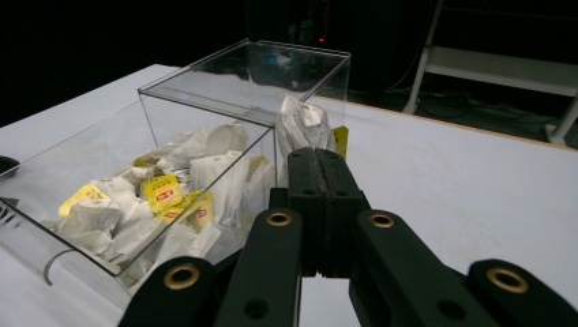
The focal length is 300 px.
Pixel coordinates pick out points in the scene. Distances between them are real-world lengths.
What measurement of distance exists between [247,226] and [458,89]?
218.9cm

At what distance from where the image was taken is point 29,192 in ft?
0.742

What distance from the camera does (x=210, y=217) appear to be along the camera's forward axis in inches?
9.17

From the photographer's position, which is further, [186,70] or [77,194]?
[186,70]

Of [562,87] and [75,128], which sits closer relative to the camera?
[75,128]

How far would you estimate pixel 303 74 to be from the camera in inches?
15.37

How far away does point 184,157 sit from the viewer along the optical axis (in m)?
0.274

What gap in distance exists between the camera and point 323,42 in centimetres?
195.2

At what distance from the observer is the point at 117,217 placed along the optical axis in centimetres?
23.6

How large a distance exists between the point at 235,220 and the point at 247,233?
0.088 feet

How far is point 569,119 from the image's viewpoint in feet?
4.730

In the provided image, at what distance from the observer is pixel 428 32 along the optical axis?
1548mm

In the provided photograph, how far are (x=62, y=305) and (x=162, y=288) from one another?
0.252m

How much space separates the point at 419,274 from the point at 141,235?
0.193 metres

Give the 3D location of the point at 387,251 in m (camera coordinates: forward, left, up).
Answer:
(0.061, -0.020, -0.018)

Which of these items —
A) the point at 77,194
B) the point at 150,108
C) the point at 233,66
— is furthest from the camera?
the point at 233,66

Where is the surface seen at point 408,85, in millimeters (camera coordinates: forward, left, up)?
(1935, -785, 512)
